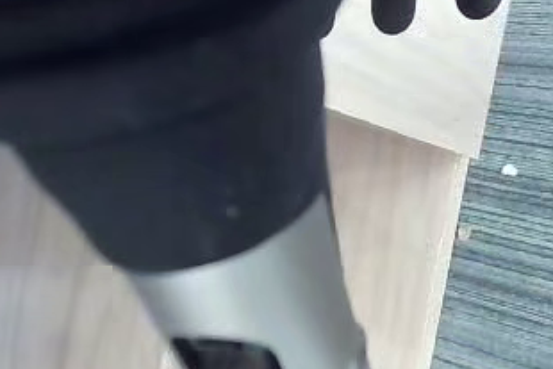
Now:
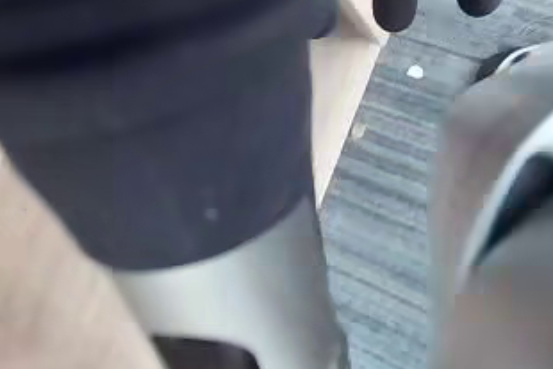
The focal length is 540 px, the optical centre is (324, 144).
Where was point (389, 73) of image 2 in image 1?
[484, 173]
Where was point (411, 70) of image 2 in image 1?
[505, 169]
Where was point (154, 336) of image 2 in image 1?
on the gripper
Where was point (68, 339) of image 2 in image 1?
out of view
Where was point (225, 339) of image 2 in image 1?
moved
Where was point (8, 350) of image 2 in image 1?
out of view
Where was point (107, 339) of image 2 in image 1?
out of view
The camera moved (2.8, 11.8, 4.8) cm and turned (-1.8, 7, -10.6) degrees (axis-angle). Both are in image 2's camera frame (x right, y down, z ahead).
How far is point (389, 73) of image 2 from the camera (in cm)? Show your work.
In image 1: (484, 173)
Lens distortion: small
With the camera's turn undone = (484, 173) rotated by (1.8, -7, 10.6) degrees = (408, 178)
Disparity in y = 178 - 73 = 105 px
Pixels from centre = 178 - 144 = 34 px
Depth = (focal length * move down - pixels from centre * move ahead) / disparity = (540 * 11.8 - 34 * 4.8) / 105 = (6372 - 163.2) / 105 = 6208.8 / 105 = 59.1 cm
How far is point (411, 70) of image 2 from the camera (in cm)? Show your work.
In image 1: (505, 169)
Lens distortion: small
With the camera's turn undone = (505, 169) rotated by (1.8, -7, 10.6) degrees = (428, 177)
Disparity in y = 177 - 70 = 107 px
Pixels from centre = 177 - 144 = 33 px
Depth = (focal length * move down - pixels from centre * move ahead) / disparity = (540 * 11.8 - 33 * 4.8) / 107 = (6372 - 158.4) / 107 = 6213.6 / 107 = 58.1 cm
